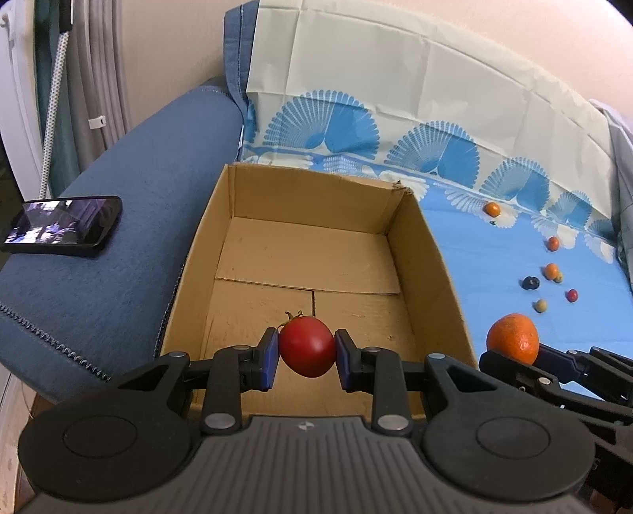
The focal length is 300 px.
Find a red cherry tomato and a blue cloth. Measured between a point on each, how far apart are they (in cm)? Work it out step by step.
Red cherry tomato: pixel (306, 343), depth ≈ 13.8 cm
Blue cloth: pixel (102, 309), depth ≈ 21.5 cm
Difference in the image plane ≈ 18.4 cm
Depth difference = 21.5 - 13.8 = 7.7 cm
Total distance = sqrt(difference in the image plane^2 + depth difference^2) = sqrt(18.4^2 + 7.7^2) = 19.9 cm
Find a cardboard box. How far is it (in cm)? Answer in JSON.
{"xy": [348, 252], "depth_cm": 46.2}
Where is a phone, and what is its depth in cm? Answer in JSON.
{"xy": [62, 225], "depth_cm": 21.9}
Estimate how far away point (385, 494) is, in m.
0.039
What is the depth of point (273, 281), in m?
0.403
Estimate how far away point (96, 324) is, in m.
0.206
